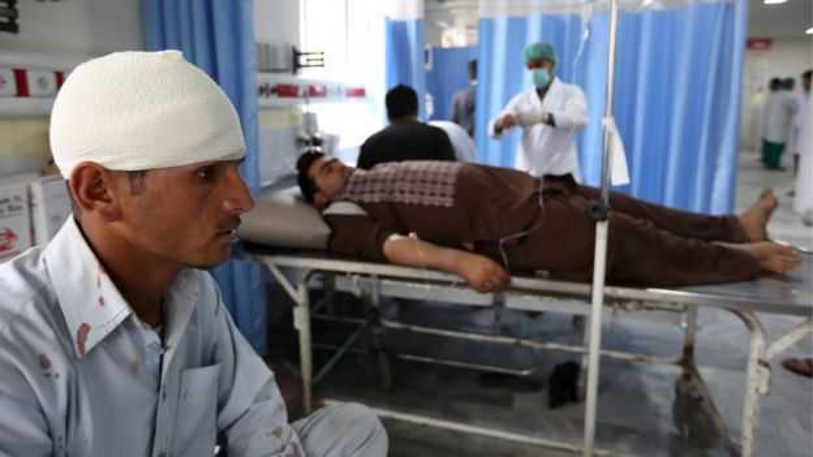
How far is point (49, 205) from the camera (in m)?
1.635
